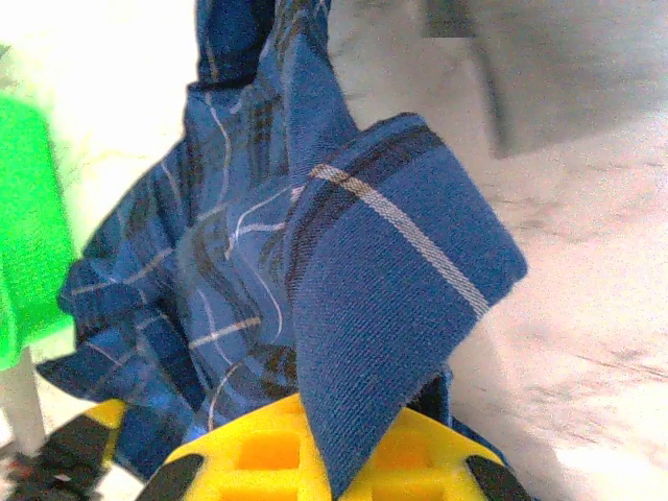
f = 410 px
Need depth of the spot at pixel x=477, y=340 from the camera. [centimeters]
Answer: 28.3 cm
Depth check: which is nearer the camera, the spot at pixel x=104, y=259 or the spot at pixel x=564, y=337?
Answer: The spot at pixel x=564, y=337
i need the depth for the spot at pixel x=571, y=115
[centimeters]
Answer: 24.0 cm
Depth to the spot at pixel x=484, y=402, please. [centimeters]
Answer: 28.4 cm
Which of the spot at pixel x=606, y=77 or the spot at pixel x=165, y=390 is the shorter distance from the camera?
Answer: The spot at pixel x=606, y=77
